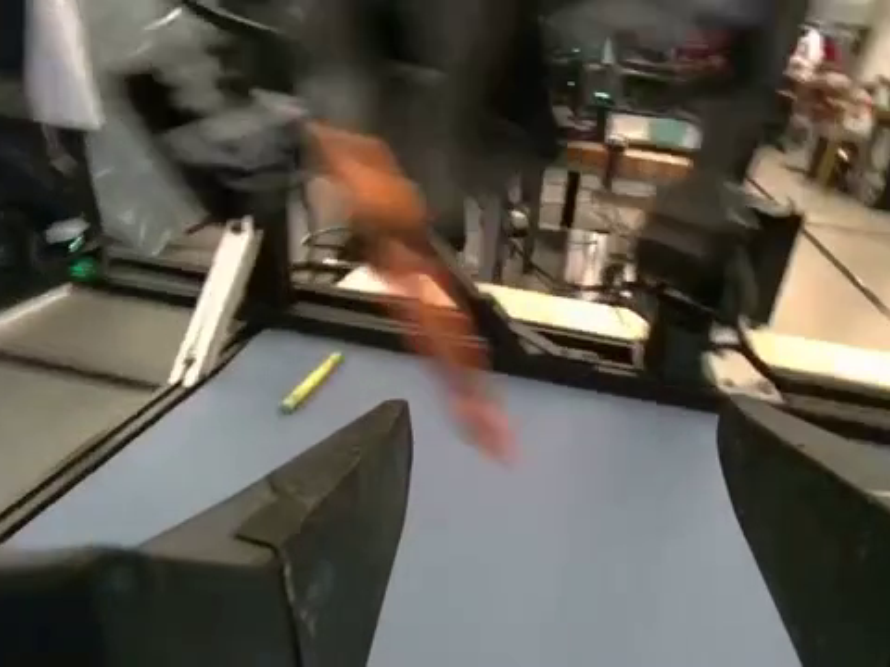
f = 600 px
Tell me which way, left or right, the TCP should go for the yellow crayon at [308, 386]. left
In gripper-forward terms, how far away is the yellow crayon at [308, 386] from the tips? 307 mm
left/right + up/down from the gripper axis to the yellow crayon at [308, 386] left by 156 mm, down by 140 mm
